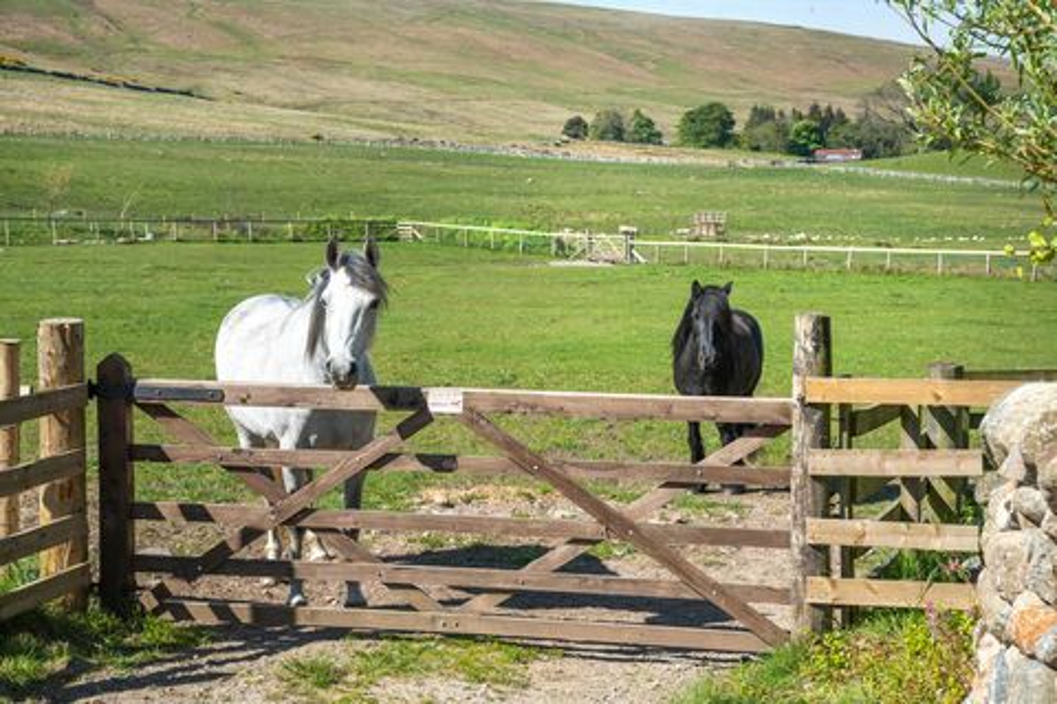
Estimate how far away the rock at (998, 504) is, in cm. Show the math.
Edges: (1001, 484), (1000, 531)
True size ≈ 20.9 cm
Size in pixels = √((1001 - 1000)² + (531 - 484)²) = 47 px
Focal length ≈ 1400 px
Distance from the camera = focal length × true size / size in pixels = 1400 × 20.9 / 47 = 622.6 cm
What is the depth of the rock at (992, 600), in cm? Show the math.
Edges: (986, 568), (1002, 640)
True size ≈ 32.7 cm
Size in pixels = √((1002 - 986)² + (640 - 568)²) = 74 px
Distance from the camera = focal length × true size / size in pixels = 1400 × 32.7 / 74 = 618.6 cm
